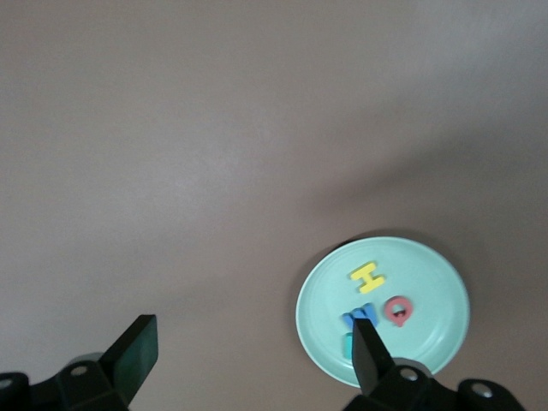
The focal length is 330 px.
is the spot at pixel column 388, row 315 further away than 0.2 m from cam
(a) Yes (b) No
a
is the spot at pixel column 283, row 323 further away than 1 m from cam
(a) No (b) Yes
a
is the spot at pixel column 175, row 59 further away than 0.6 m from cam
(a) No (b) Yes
a
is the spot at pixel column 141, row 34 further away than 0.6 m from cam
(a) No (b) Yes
a
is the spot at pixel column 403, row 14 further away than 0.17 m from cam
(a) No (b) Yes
b
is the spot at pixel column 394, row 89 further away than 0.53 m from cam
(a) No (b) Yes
a
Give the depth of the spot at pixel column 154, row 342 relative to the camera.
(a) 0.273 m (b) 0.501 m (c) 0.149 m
c
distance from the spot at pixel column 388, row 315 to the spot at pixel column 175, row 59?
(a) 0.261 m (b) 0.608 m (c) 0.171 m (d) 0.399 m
d
